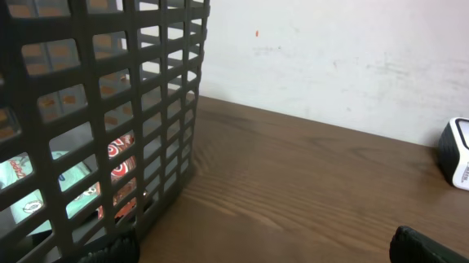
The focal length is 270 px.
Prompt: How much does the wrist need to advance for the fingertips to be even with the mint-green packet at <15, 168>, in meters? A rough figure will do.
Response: 0.17 meters

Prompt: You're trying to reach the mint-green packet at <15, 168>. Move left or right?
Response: left

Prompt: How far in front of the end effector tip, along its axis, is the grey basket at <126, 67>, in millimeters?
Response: 98 millimeters

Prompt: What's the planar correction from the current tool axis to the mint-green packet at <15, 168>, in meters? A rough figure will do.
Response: 0.26 meters to the left, then 0.07 meters down

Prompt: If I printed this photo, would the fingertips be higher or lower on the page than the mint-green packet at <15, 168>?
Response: lower

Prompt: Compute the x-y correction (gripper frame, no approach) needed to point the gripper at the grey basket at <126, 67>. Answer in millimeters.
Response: 85 millimeters to the left, then 44 millimeters up

